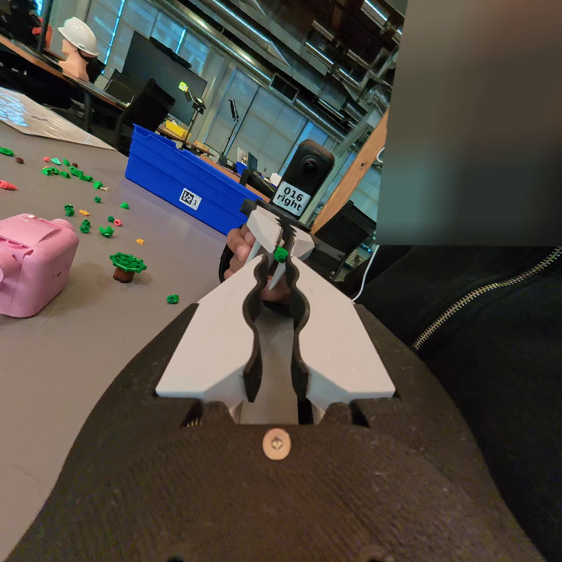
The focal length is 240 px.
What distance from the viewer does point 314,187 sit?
0.914ft

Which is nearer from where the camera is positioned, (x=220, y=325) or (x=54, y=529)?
(x=54, y=529)

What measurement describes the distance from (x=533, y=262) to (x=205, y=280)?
32.0cm

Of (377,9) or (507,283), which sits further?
(377,9)

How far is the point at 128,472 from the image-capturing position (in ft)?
0.15

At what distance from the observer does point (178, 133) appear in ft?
12.01

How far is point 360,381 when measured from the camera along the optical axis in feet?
0.22

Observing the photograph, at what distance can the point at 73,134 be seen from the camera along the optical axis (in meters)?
0.54

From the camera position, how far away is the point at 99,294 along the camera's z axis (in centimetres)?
19.9

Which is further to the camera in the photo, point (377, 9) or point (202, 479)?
point (377, 9)

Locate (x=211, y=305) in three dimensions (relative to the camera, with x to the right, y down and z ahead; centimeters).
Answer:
(-2.7, 1.0, 9.4)

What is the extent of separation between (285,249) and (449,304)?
0.14 meters

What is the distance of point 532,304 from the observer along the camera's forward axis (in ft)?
0.51

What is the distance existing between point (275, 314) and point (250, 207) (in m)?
0.18

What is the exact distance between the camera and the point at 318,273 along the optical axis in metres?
2.08

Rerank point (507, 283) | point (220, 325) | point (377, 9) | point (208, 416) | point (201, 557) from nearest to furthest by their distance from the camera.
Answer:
point (201, 557), point (208, 416), point (220, 325), point (507, 283), point (377, 9)

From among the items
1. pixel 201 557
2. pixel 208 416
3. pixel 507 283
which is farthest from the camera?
pixel 507 283

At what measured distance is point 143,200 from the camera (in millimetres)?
441

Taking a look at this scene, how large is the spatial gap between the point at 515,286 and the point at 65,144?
27.85 inches

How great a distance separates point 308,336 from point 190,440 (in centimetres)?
4.4

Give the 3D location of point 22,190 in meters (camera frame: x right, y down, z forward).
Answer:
(-0.282, -0.098, 0.260)

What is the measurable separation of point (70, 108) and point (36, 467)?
318.5cm

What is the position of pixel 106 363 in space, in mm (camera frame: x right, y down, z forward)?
(-113, 53, 155)
